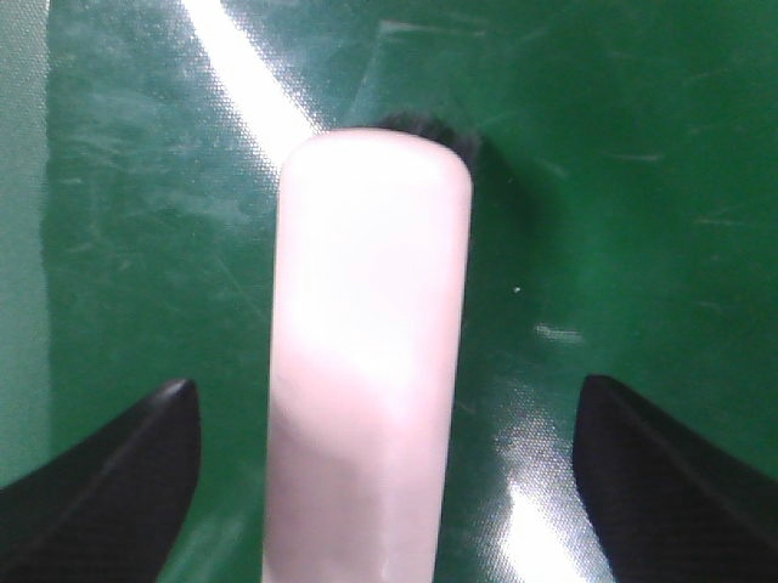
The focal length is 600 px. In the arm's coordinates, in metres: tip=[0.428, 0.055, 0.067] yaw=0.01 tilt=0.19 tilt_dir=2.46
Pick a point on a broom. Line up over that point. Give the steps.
Broom: at (371, 363)
Going straight down, the gripper lands at: (387, 422)
Error right in the image ≈ -0.004 m
Error up in the image ≈ 0.012 m
Image right, in the arm's axes = (cos(yaw), sin(yaw)) = (cos(0.01), sin(0.01)) = (1.000, 0.010)
Image up, in the arm's axes = (-sin(yaw), cos(yaw)) = (-0.010, 1.000)
Move = error right * image right + error up * image up = -0.004 * (1.000, 0.010) + 0.012 * (-0.010, 1.000) = (-0.004, 0.012) m
New position = tip + move = (0.428, 0.055) + (-0.004, 0.012) = (0.424, 0.067) m
Distance to move = sqrt((-0.004)^2 + 0.012^2) = 0.013 m
Lined up before the move (within 0.02 m)? 0.013 < 0.02, so yes
